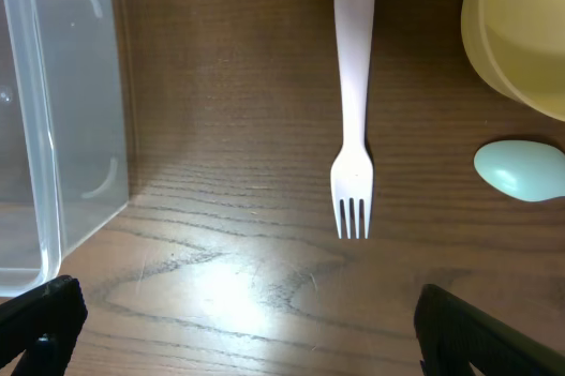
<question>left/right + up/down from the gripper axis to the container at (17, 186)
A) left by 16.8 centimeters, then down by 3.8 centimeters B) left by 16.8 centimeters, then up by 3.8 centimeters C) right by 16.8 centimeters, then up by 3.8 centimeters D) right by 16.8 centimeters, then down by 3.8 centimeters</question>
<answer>A</answer>
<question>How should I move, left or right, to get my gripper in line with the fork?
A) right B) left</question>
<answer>A</answer>
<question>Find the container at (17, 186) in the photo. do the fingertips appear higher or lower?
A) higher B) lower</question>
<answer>B</answer>
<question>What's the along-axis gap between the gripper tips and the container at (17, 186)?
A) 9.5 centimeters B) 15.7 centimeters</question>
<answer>B</answer>
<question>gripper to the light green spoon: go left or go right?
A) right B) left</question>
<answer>A</answer>
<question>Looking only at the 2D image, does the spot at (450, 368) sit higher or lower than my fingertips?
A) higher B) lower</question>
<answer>B</answer>
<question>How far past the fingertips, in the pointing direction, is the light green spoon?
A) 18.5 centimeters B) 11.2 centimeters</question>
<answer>B</answer>
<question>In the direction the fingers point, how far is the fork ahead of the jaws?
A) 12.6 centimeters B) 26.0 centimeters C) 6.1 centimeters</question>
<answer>A</answer>
